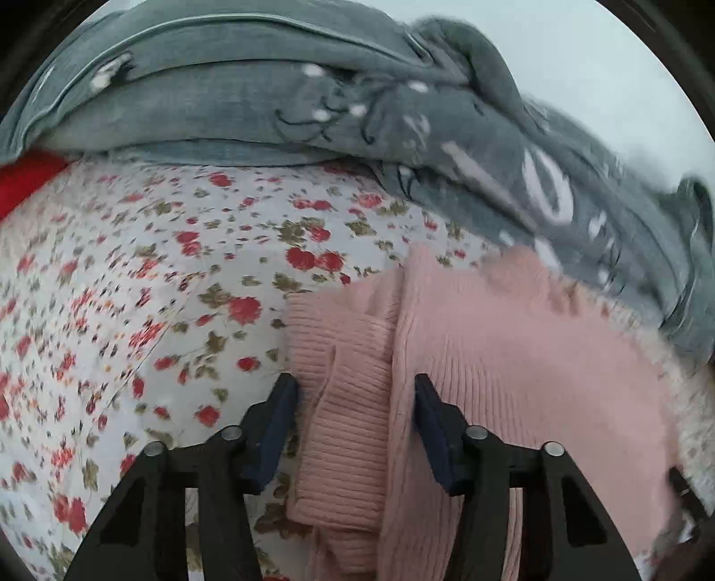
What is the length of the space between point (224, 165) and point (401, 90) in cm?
20.4

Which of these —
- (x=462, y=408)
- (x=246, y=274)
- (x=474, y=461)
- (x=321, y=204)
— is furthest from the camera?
(x=321, y=204)

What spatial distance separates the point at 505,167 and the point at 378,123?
12.7 cm

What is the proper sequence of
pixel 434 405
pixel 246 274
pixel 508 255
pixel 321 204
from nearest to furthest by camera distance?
pixel 434 405
pixel 246 274
pixel 508 255
pixel 321 204

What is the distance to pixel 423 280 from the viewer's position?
15.4 centimetres

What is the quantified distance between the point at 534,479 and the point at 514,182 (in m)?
0.258

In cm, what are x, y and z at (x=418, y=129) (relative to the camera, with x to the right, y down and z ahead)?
(5.9, -16.2, 20.3)

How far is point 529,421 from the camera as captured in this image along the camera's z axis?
11.5cm

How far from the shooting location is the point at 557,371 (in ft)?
0.472

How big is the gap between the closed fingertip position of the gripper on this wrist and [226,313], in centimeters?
7.9

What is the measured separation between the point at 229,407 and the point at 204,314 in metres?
0.056

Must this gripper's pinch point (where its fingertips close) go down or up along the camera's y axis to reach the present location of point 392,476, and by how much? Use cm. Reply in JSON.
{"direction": "down", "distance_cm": 2.6}

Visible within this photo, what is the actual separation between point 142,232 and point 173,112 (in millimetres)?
149

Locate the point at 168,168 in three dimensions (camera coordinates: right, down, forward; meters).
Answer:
(-0.223, -0.171, 0.244)

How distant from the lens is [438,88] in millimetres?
193

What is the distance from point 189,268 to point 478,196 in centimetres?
27.5

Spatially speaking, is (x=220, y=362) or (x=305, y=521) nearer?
(x=305, y=521)

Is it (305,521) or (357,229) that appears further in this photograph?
(357,229)

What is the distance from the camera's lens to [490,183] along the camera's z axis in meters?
0.224

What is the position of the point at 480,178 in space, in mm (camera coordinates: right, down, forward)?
(123, -128, 223)

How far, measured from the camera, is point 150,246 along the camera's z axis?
6.33 inches

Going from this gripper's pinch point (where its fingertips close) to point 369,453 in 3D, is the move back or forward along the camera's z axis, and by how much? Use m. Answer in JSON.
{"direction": "back", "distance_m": 0.038}

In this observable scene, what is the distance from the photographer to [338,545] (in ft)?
0.241

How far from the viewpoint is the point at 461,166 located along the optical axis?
22.2 centimetres

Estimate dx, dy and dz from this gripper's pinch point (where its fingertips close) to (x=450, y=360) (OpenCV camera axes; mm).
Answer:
(50, -9, 3)

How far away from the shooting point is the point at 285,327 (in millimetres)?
149

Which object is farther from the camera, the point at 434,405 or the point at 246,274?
the point at 246,274
